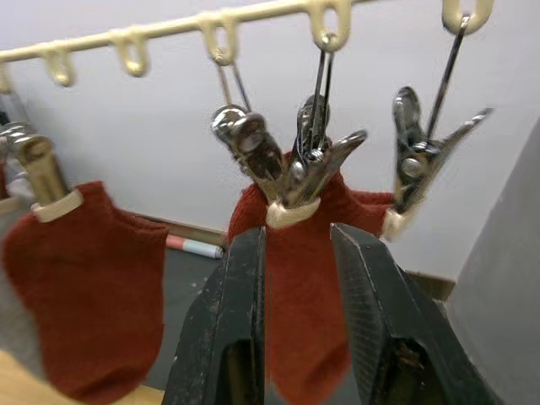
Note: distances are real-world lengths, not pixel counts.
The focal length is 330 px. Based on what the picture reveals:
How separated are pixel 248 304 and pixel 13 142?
16.5 cm

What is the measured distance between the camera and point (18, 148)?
161mm

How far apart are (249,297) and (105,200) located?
0.176 m

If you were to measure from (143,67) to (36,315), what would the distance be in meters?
0.172

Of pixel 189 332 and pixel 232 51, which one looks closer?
pixel 189 332

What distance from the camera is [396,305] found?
0.212 feet

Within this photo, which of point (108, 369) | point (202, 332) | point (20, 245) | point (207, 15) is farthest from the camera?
point (108, 369)

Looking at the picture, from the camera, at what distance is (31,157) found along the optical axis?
0.168 m

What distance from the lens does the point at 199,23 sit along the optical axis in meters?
0.128

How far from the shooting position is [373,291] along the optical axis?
68 mm

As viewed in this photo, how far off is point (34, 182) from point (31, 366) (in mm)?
138

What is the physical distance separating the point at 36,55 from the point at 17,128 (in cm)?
4.3

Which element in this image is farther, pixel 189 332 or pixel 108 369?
pixel 108 369

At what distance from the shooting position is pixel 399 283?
0.069 m

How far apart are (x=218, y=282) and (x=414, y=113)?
11.0 cm

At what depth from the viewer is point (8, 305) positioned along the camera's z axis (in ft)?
0.651

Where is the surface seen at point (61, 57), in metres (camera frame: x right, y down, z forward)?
(-0.096, -0.066, 0.149)

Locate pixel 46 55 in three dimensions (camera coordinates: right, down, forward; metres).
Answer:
(-0.103, -0.067, 0.148)

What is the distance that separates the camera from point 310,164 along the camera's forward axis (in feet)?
0.430

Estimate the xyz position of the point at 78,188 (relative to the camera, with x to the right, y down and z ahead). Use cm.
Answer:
(-11.6, -0.8, 19.6)

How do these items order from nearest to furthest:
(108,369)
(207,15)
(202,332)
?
(202,332) → (207,15) → (108,369)

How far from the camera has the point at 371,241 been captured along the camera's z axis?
8.2 cm

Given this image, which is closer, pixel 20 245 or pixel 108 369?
pixel 20 245
